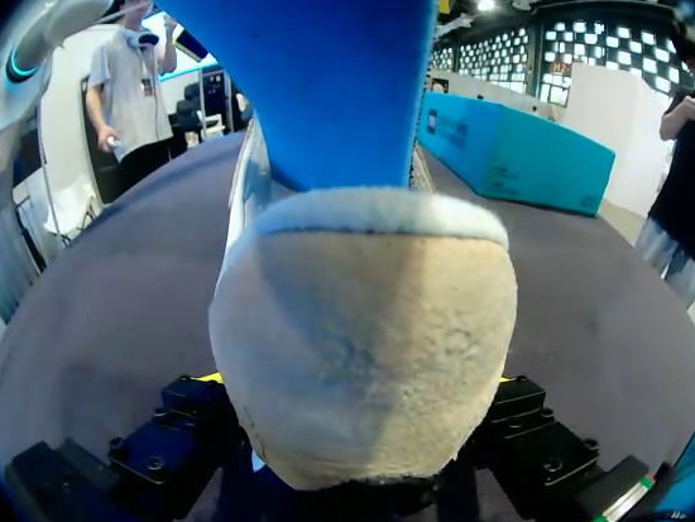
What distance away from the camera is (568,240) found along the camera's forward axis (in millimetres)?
259

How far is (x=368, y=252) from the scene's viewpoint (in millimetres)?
48

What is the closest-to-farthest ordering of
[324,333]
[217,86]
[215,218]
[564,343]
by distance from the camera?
[324,333], [564,343], [215,218], [217,86]

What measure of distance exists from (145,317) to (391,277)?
199 mm

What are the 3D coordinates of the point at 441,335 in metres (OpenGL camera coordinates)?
(0.018, -0.014, -0.047)

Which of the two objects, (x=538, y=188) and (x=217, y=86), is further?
(x=217, y=86)

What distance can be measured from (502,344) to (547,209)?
415 mm

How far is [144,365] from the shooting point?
12.5 centimetres

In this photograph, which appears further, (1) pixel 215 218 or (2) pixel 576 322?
(1) pixel 215 218

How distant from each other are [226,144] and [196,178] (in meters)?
0.293

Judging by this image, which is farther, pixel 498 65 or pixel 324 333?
pixel 498 65

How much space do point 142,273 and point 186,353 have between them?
11.9 centimetres

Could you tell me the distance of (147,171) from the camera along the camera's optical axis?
36.89 inches

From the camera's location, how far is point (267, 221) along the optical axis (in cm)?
5.2

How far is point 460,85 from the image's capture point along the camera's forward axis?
485.7 centimetres

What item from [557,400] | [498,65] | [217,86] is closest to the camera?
[557,400]

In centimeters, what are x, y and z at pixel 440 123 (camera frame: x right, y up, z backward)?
(18.3, 27.6, -45.7)

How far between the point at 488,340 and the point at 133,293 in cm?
25.1

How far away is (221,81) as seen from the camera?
3.439 meters

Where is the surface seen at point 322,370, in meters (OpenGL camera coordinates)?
(-0.005, -0.021, -0.048)

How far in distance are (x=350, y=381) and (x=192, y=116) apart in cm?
398.6

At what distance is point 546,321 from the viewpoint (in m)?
0.158

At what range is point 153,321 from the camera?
0.154 m
